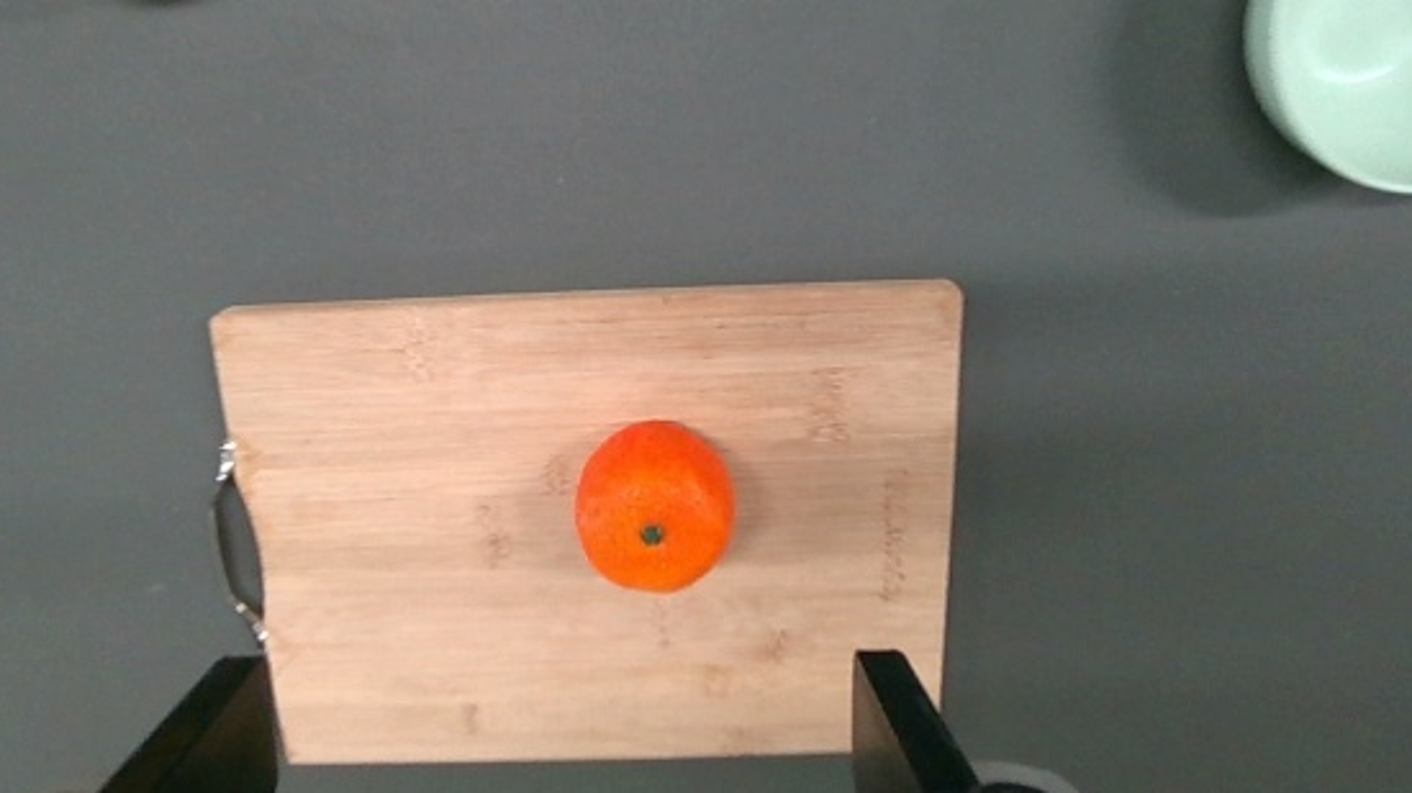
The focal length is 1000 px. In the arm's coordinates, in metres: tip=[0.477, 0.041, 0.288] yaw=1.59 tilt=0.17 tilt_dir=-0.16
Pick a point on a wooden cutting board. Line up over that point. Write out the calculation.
Wooden cutting board: at (412, 434)
Where the gripper would land: (624, 318)
Gap right in the image: about -0.099 m
Gap up in the image: about -0.054 m
Image right, in the arm's axes = (cos(yaw), sin(yaw)) = (cos(1.59), sin(1.59)) = (-0.019, 1.000)
Image up, in the arm's axes = (-sin(yaw), cos(yaw)) = (-1.000, -0.019)
Move = gap right * image right + gap up * image up = -0.099 * (-0.019, 1.000) + (-0.054) * (-1.000, -0.019) = (0.056, -0.098) m
Goal = tip + move = (0.477, 0.041) + (0.056, -0.098) = (0.533, -0.057) m
Distance to move = sqrt(0.056^2 + (-0.098)^2) = 0.113 m
Lined up before the move (within 0.02 m)? 0.113 >= 0.02, so no
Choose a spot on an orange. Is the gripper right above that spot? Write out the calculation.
Orange: at (658, 491)
Where the gripper would land: (624, 318)
Gap right in the image: about 0.014 m
Gap up in the image: about -0.059 m
Image right, in the arm's axes = (cos(yaw), sin(yaw)) = (cos(1.59), sin(1.59)) = (-0.019, 1.000)
Image up, in the arm's axes = (-sin(yaw), cos(yaw)) = (-1.000, -0.019)
Move = gap right * image right + gap up * image up = 0.014 * (-0.019, 1.000) + (-0.059) * (-1.000, -0.019) = (0.059, 0.015) m
Goal = tip + move = (0.477, 0.041) + (0.059, 0.015) = (0.536, 0.056) m
Distance to move = sqrt(0.059^2 + 0.015^2) = 0.061 m
Lined up (within 0.02 m)? 0.061 >= 0.02, so no
